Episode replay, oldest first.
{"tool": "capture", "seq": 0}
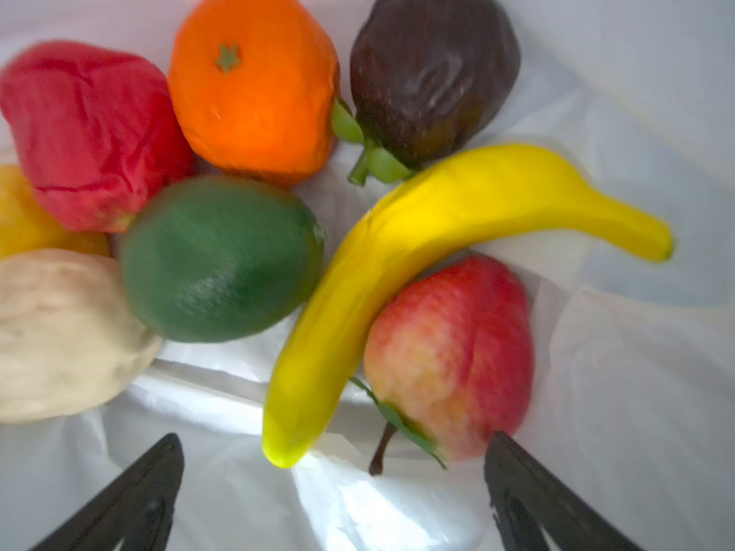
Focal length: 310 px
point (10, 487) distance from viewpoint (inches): 6.7
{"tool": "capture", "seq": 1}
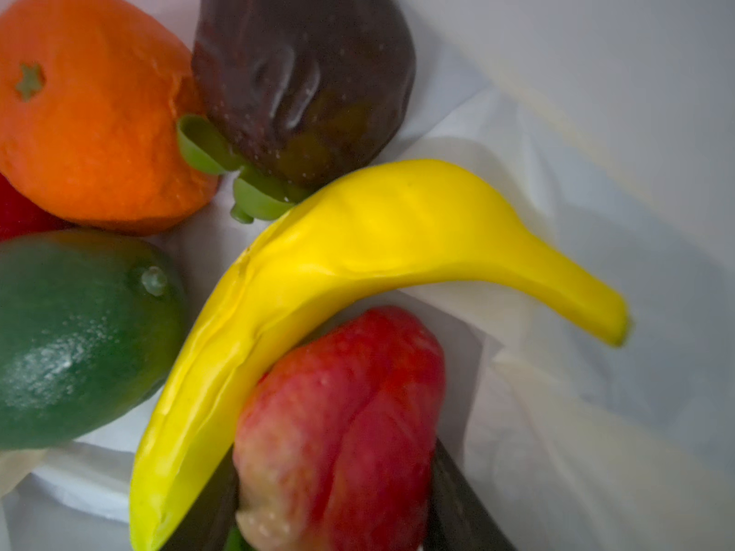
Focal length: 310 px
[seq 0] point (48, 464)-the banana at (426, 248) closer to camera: banana at (426, 248)
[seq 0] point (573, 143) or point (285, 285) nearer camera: point (285, 285)
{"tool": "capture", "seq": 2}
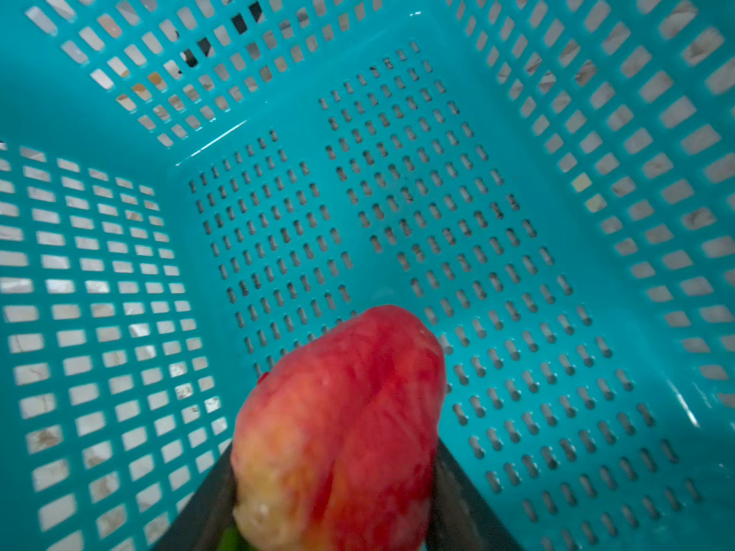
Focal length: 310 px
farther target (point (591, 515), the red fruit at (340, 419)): point (591, 515)
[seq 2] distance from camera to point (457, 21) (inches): 6.8
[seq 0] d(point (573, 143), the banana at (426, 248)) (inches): 3.3
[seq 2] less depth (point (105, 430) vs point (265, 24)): point (105, 430)
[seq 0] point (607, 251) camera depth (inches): 5.7
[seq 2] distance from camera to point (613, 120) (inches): 5.0
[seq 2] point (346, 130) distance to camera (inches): 7.3
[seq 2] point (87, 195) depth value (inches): 5.5
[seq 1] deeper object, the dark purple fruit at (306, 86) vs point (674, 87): point (674, 87)
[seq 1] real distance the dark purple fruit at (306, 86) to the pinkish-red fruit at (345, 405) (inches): 2.7
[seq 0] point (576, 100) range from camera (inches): 5.8
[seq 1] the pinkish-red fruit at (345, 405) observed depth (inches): 2.8
